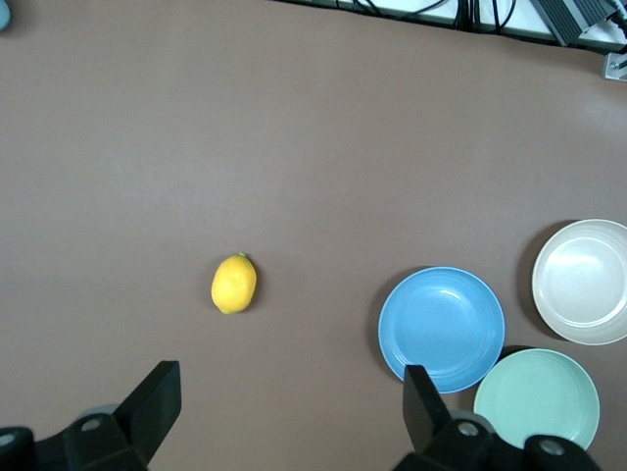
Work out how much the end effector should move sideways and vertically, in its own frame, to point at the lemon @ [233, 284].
You'd move 11.3 cm to the left and 3.8 cm down.
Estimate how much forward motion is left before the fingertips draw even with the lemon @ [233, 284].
Close to 39.6 cm.
